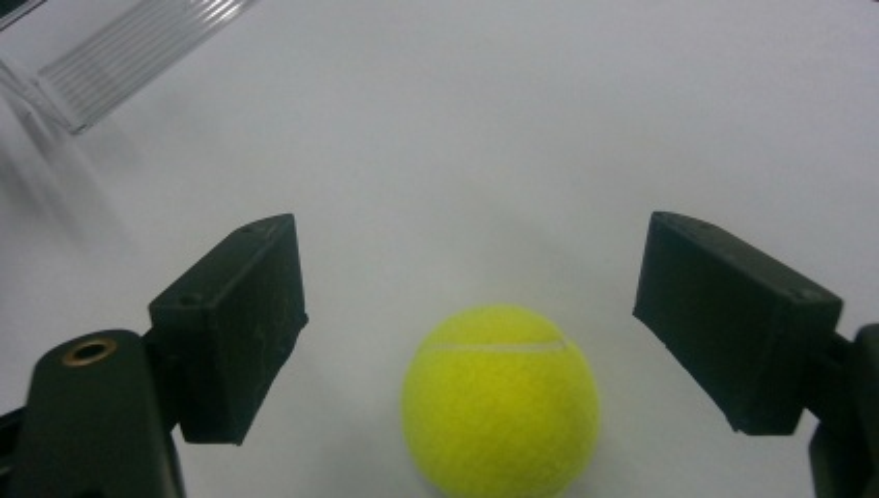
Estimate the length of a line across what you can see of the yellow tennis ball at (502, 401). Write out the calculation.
Real size ≈ 6.2 cm
Endpoints: (401, 401), (598, 401)
Size in the image = 598 - 401 = 197 px
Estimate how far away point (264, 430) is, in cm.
19.6
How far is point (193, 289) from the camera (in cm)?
7.1
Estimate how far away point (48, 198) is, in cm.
29.3
